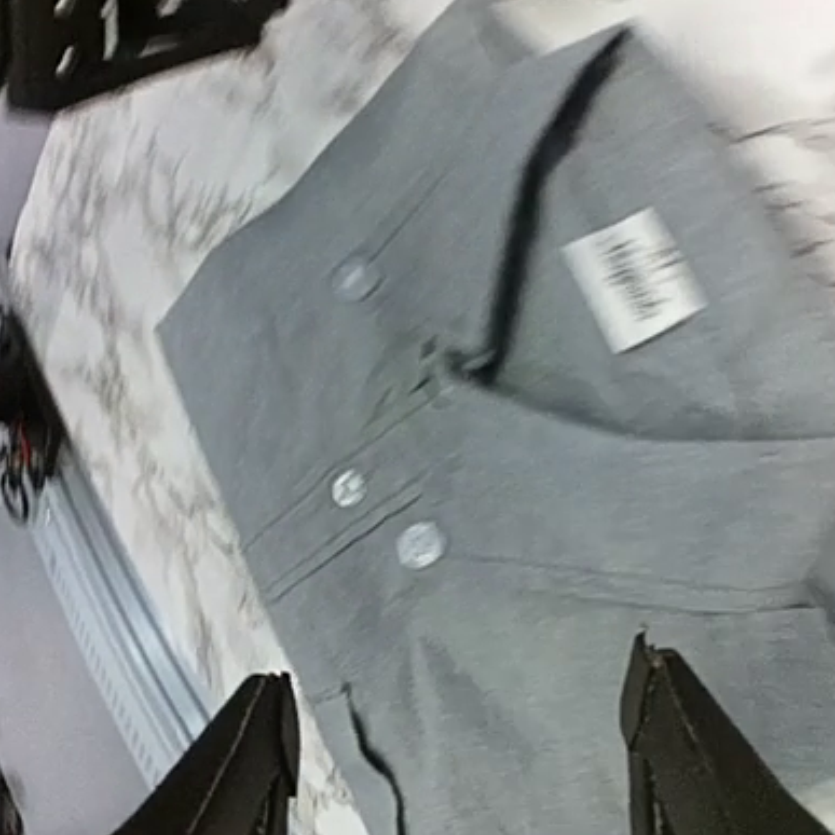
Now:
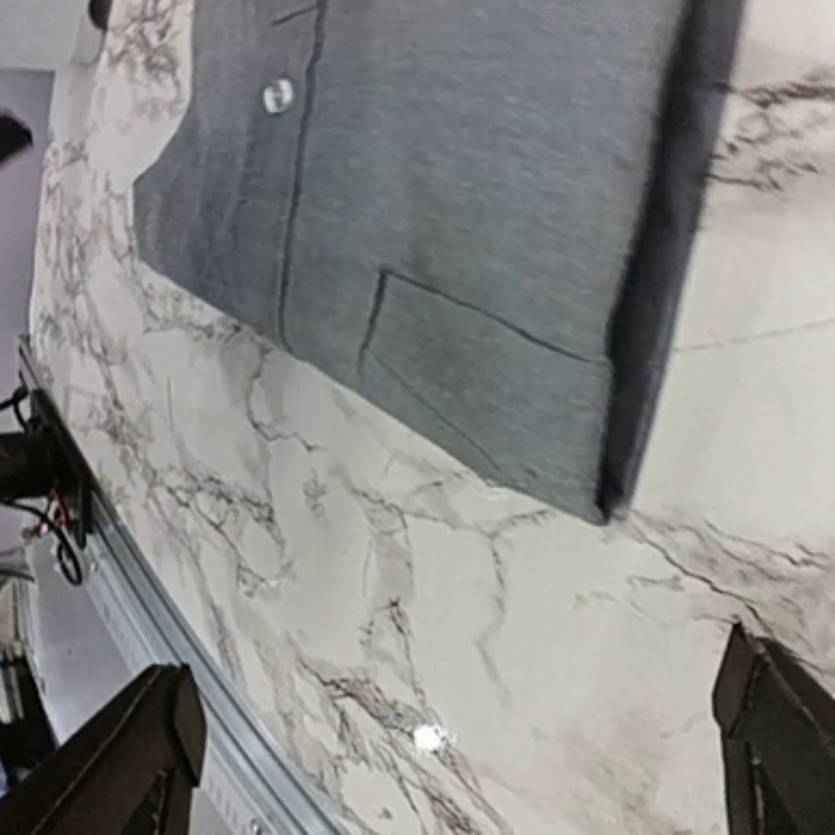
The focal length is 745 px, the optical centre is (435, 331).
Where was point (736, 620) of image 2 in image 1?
hidden
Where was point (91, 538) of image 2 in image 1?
[50, 485]
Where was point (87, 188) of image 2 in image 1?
[122, 134]
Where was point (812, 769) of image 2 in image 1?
on the gripper
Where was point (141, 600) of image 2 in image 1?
[103, 573]
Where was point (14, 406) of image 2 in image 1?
out of view
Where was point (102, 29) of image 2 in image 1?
out of view
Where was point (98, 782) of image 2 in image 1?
on the gripper
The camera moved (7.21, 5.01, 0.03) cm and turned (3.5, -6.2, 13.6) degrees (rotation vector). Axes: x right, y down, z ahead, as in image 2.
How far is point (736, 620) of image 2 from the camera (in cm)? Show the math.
In image 1: hidden, so can't triangulate
Depth by eye ≈ 15.0 cm
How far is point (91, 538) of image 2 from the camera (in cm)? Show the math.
In image 1: (50, 485)
Lens distortion: too large to triangulate
Depth by eye ≈ 54.5 cm
